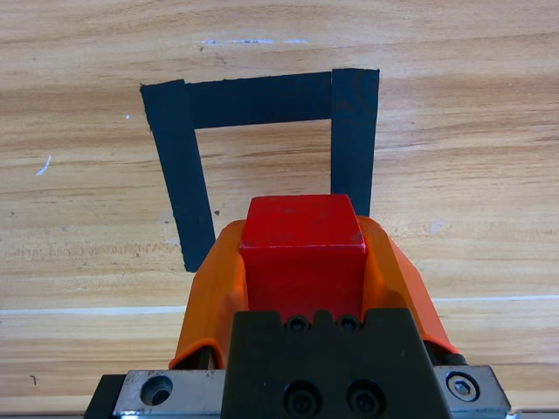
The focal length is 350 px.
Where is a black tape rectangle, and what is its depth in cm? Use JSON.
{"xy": [354, 85], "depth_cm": 14.5}
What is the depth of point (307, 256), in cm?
10.9
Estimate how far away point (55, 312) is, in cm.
21.9
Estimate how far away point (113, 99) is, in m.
0.152
